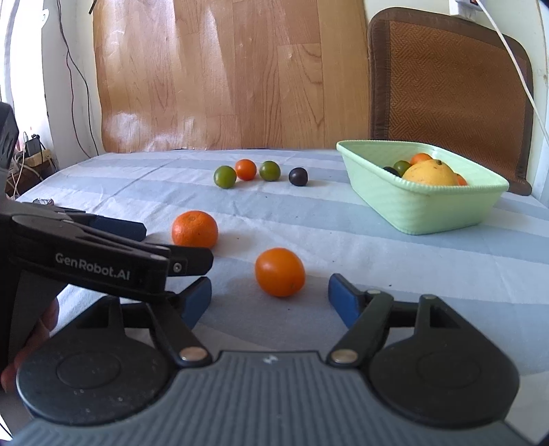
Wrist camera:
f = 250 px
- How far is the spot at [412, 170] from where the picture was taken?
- 21.3 centimeters
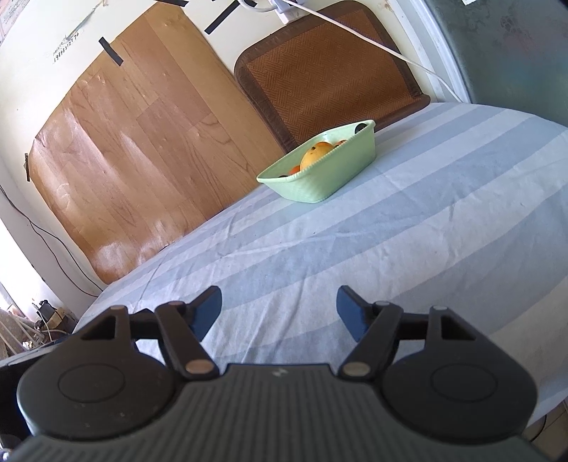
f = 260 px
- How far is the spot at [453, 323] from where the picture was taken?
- 7.1 centimeters
